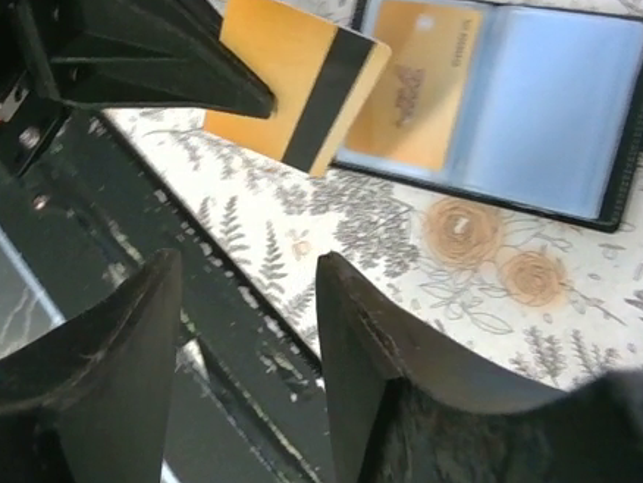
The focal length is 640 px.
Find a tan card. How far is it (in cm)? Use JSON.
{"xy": [407, 119], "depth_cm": 33.7}
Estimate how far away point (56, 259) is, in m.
0.460
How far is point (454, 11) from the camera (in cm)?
33.1
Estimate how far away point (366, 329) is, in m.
0.094
